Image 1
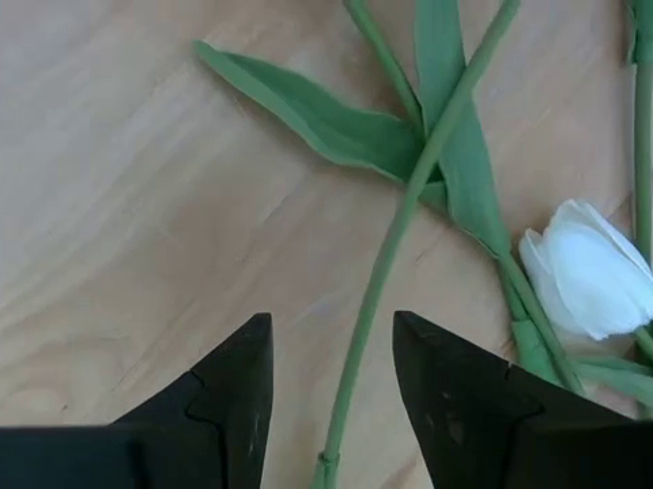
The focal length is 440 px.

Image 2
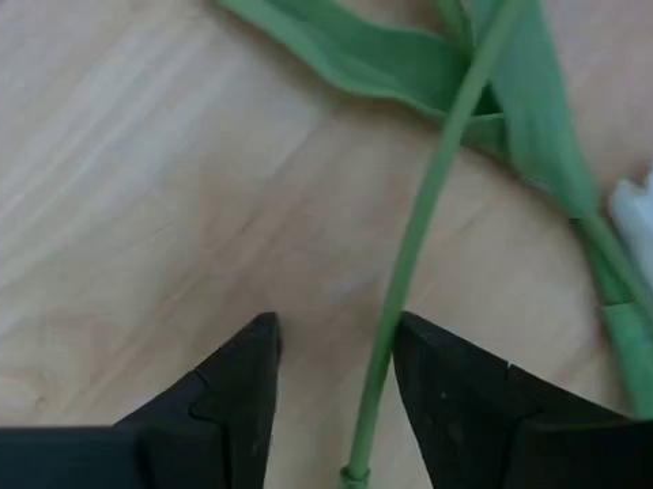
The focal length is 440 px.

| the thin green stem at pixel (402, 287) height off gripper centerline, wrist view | 0.5 inches up |
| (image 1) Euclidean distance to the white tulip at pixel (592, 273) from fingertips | 3.3 inches |
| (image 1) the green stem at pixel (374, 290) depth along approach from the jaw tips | 1.0 inches |
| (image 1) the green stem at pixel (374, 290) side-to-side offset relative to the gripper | 0.6 inches to the right |
